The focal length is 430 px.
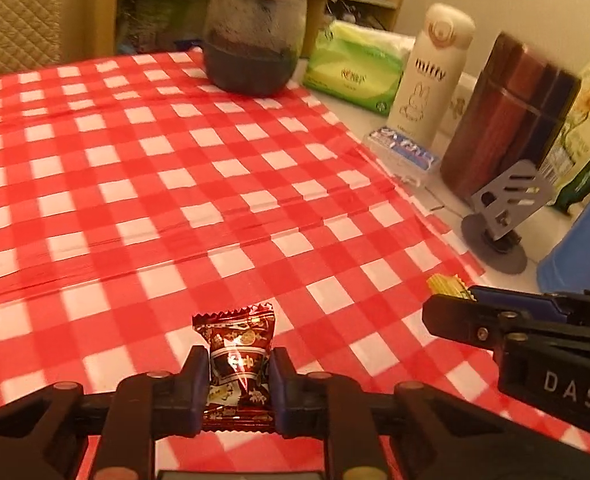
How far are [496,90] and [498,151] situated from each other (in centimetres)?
6.9

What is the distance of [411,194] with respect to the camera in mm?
448

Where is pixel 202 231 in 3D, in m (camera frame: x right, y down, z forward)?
(-0.073, -0.007, 0.332)

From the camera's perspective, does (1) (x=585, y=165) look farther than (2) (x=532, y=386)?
Yes

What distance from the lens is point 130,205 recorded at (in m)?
0.335

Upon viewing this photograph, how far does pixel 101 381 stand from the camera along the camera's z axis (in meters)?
0.222

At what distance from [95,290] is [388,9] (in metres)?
1.359

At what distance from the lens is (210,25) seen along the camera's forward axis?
475 mm

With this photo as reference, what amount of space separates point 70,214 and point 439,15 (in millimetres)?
442

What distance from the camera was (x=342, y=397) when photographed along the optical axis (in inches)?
3.69

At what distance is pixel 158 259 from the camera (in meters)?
0.299

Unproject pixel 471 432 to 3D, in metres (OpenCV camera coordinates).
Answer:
(0.039, 0.040, 0.078)

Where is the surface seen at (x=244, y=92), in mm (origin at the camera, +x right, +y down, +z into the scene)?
(-61, -188, 516)

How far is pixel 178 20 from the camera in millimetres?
1246

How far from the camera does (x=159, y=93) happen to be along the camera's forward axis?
18.80 inches

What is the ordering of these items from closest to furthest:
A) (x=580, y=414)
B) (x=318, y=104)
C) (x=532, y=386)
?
(x=580, y=414)
(x=532, y=386)
(x=318, y=104)

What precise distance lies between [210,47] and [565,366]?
0.510 meters

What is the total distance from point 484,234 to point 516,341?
1.114ft

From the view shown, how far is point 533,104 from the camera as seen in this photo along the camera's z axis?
15.33 inches

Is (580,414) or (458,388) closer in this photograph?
(580,414)

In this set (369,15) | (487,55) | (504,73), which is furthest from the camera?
(369,15)

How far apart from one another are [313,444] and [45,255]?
0.228 metres

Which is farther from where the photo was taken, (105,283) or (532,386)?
(105,283)
